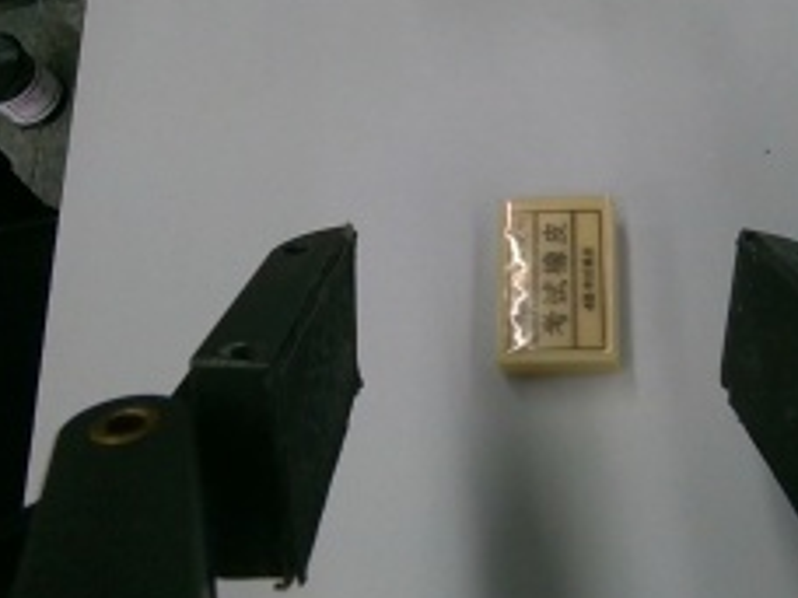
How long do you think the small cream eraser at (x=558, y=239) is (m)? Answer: ~0.033 m.
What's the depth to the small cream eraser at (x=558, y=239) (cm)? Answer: ~14.5 cm.
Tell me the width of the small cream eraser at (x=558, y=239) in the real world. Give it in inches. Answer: ~0.8 in.
